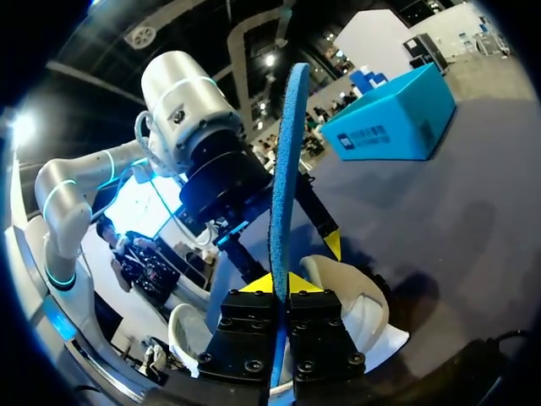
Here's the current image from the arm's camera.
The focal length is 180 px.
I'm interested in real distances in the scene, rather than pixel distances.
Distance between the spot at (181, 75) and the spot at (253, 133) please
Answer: 6.846 m
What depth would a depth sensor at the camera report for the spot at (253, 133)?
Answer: 6.364 m
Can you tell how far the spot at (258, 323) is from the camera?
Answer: 0.068 m
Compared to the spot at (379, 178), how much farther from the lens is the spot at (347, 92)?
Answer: 4.805 m
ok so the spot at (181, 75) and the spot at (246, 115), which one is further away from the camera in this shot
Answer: The spot at (246, 115)
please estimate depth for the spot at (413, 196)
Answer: 0.230 m
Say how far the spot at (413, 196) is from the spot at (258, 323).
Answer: 0.285 m
